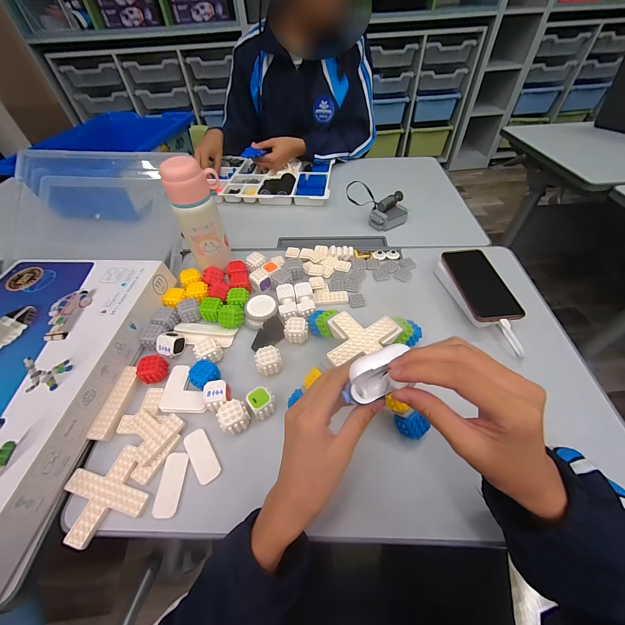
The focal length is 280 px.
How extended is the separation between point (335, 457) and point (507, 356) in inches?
13.81

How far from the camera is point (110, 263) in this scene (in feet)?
1.683

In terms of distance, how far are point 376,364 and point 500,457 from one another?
9.8 centimetres

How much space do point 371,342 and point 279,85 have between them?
869 mm

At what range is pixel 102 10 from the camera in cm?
148.4

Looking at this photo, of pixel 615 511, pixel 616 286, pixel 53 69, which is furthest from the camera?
pixel 53 69

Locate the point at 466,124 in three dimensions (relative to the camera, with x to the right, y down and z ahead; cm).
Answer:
(110.2, -134.0, 202.7)

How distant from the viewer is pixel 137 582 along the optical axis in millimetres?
702

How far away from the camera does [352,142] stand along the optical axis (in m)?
0.902

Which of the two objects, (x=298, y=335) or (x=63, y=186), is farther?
(x=63, y=186)

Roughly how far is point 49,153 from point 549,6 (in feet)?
8.301

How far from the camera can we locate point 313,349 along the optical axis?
0.458 meters

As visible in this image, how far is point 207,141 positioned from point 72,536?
889mm

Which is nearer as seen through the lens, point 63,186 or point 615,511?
point 615,511

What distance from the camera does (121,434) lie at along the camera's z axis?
0.378m

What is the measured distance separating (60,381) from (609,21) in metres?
2.992

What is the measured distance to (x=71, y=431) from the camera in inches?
13.64

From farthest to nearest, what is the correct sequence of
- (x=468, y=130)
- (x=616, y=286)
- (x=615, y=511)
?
(x=468, y=130), (x=616, y=286), (x=615, y=511)

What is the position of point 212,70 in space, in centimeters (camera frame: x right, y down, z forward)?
(-59.9, -145.7, 171.0)

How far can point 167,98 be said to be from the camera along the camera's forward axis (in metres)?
1.771

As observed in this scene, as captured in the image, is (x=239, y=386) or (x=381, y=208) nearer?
(x=239, y=386)

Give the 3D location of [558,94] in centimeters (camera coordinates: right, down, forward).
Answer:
(168.6, -149.3, 194.7)

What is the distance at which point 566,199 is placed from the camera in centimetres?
178.6
